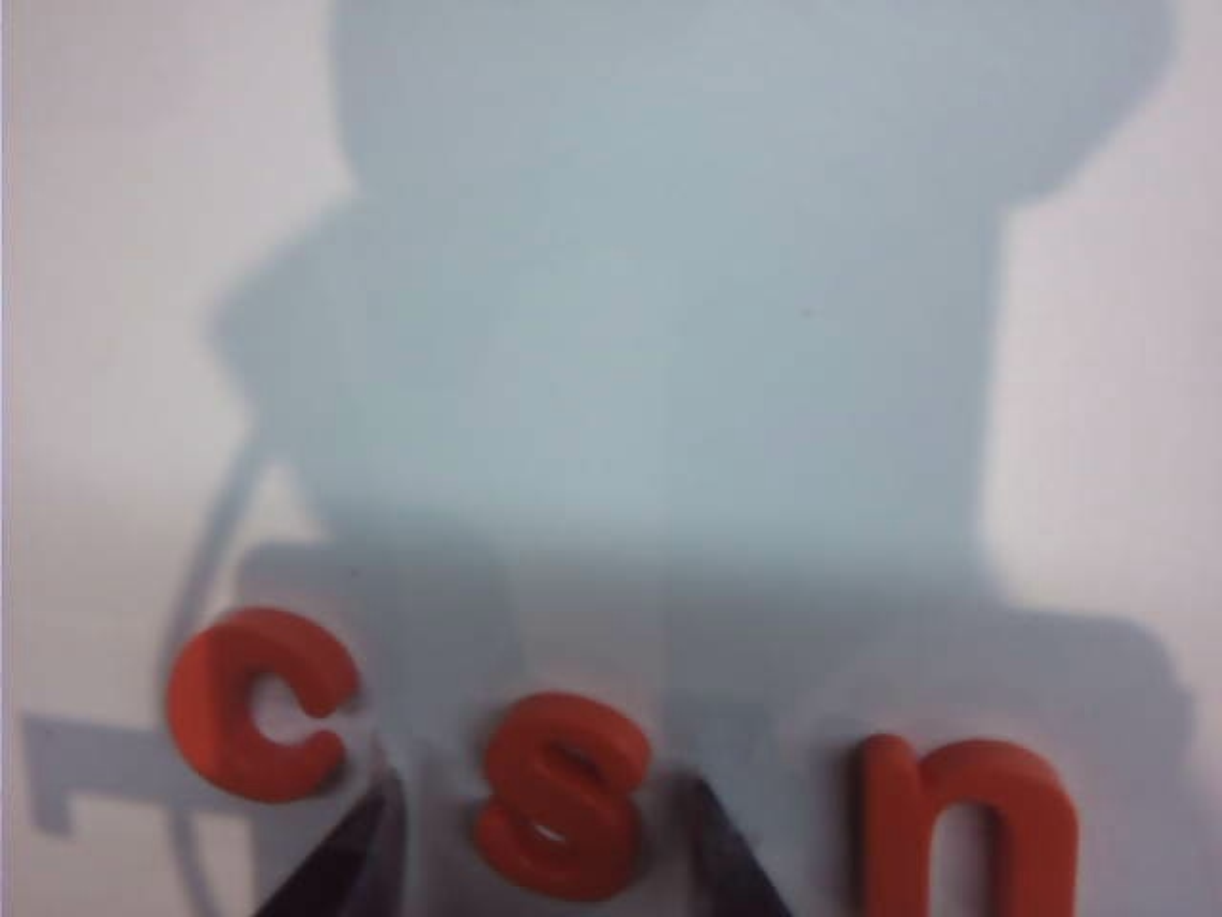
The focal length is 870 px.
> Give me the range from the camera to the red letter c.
The camera sees the red letter c at a depth of 10.8cm.
